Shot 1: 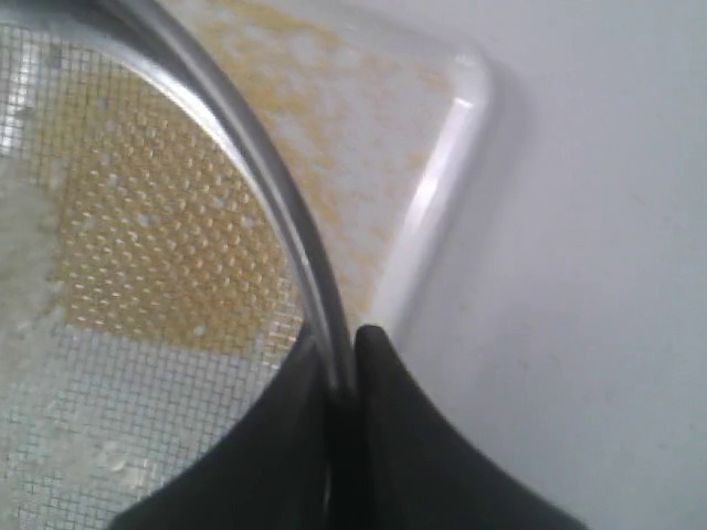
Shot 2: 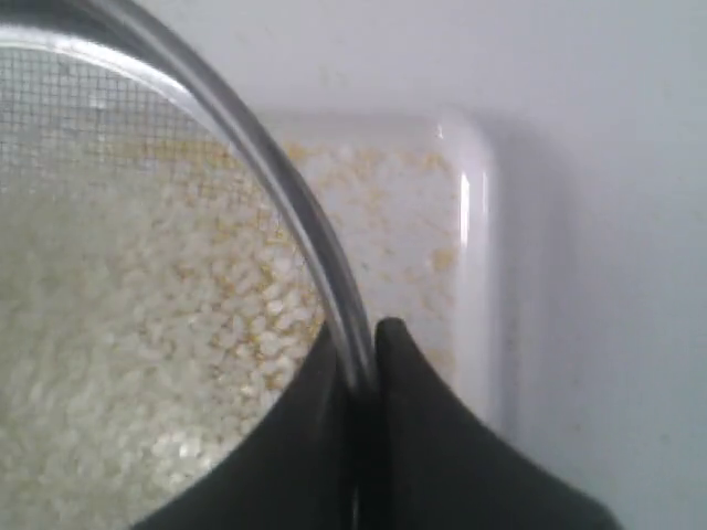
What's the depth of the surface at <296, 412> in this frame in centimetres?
9 centimetres.

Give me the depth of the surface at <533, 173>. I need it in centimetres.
22 centimetres.

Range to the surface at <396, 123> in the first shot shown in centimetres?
26 centimetres.

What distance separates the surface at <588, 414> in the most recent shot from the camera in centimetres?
21 centimetres.

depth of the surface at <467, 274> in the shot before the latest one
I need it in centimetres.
27 centimetres.

